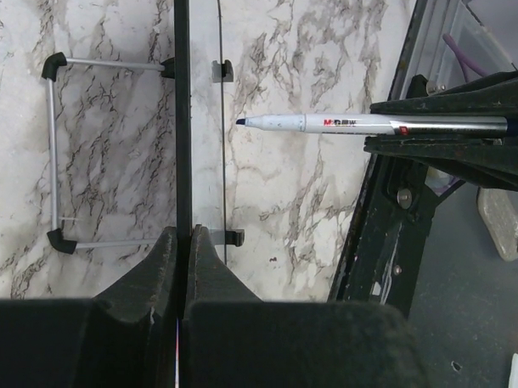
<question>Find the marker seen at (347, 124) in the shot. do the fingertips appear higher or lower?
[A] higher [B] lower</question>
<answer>[B]</answer>
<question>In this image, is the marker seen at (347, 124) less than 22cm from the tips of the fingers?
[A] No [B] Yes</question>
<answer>[B]</answer>
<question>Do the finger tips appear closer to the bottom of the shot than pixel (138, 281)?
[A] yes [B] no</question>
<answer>[B]</answer>
